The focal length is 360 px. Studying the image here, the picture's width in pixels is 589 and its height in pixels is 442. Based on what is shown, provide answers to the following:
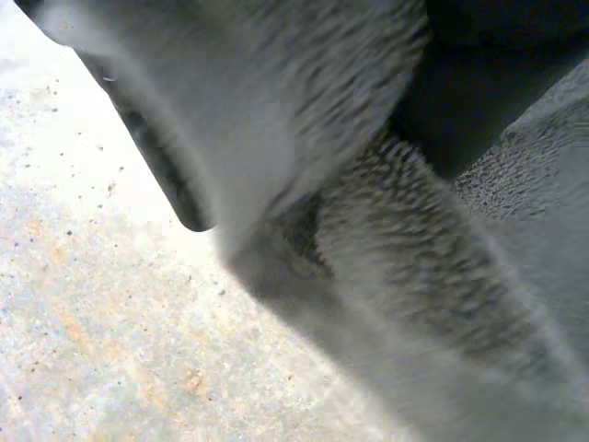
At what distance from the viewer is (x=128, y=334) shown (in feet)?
1.867

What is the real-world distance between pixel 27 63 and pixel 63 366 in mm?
615

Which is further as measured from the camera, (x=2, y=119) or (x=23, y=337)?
(x=2, y=119)

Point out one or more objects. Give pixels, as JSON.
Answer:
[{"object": "dark palm", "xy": [498, 54]}, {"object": "towel", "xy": [386, 239]}]

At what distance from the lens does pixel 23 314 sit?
1.886ft

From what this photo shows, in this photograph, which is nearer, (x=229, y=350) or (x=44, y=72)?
(x=229, y=350)

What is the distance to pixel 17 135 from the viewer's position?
683 mm

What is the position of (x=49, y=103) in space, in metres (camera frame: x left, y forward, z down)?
(0.489, 0.710, -0.239)

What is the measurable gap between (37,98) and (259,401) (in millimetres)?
714

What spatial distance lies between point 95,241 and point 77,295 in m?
0.092

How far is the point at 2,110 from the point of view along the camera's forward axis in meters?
0.700

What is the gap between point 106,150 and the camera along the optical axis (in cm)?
67.8

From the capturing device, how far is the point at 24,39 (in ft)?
2.501

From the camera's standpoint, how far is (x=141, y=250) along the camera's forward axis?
24.20 inches

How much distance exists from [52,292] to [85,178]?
0.209m

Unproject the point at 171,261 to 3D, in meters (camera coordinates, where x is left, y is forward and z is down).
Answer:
(0.209, 0.610, 0.064)

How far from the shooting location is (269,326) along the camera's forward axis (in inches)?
22.85
